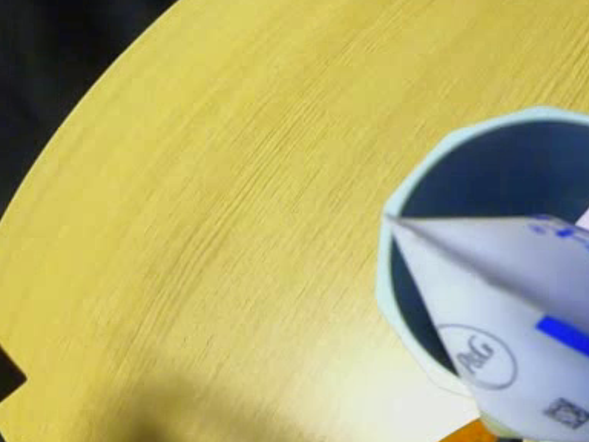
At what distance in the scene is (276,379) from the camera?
22.0 centimetres

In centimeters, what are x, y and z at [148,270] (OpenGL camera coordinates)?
(-9.6, -3.3, -29.9)

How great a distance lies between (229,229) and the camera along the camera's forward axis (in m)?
0.27

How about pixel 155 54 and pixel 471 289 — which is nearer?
pixel 471 289

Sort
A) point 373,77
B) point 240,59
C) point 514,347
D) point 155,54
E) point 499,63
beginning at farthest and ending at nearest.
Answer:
point 155,54
point 240,59
point 373,77
point 499,63
point 514,347

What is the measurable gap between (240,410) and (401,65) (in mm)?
225

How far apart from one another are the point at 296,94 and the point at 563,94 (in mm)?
160

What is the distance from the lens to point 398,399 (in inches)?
7.37

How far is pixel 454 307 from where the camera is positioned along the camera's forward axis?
69 millimetres

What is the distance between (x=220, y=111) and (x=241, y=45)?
7.6 centimetres

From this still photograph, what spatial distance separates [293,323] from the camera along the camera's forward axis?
227mm

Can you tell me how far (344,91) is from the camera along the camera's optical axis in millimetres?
280

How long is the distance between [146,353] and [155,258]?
6.3 cm

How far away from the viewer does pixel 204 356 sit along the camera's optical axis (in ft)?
0.81

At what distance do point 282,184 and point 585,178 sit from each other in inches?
6.90

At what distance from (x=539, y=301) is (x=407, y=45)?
0.25 meters

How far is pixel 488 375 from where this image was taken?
0.07 m

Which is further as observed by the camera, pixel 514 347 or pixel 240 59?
pixel 240 59

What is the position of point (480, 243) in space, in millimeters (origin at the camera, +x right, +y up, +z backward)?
(29, -4, -72)

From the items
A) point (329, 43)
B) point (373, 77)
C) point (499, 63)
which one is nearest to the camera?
point (499, 63)

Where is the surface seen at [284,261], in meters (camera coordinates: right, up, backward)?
(-0.006, -0.022, -0.244)

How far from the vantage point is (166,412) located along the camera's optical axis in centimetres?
25.0

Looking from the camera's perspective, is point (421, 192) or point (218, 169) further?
point (218, 169)
